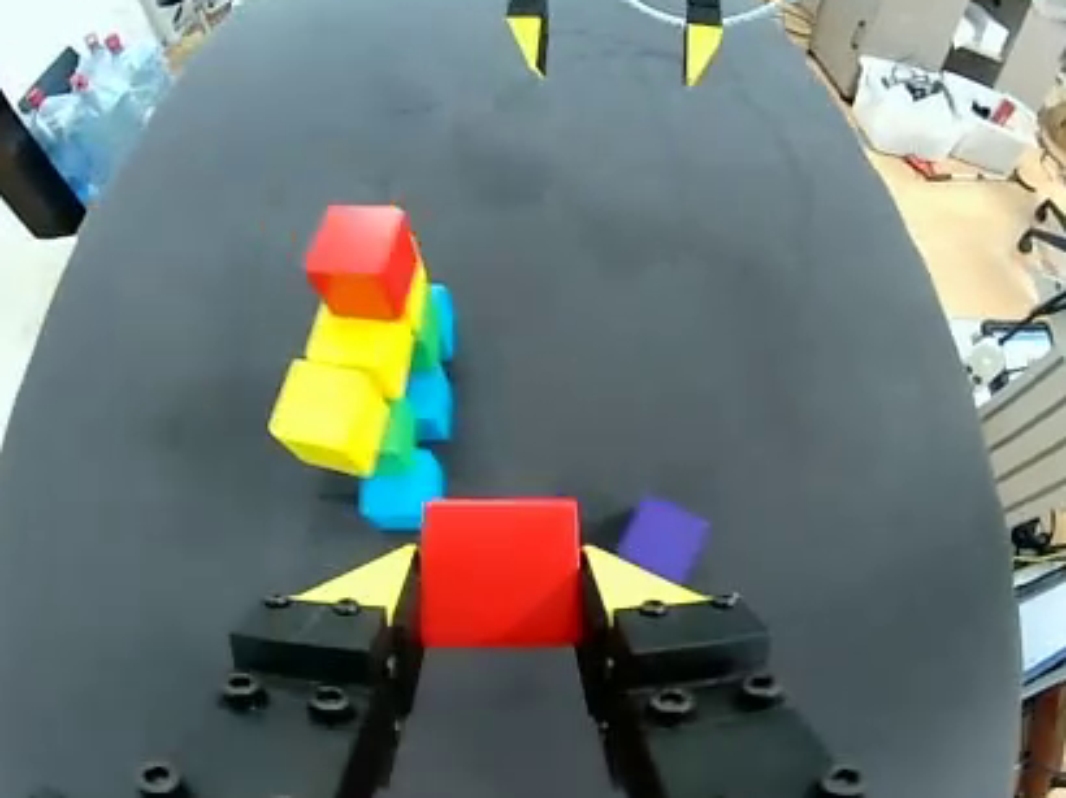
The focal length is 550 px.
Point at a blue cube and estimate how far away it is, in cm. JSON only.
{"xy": [388, 497], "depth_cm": 22.7}
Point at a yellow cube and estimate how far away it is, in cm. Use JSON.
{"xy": [331, 411], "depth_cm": 18.4}
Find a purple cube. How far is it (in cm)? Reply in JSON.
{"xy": [666, 536], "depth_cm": 21.1}
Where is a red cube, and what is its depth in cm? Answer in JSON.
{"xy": [500, 557], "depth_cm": 9.8}
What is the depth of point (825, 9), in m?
1.54
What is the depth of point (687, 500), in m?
0.25
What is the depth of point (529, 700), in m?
0.20
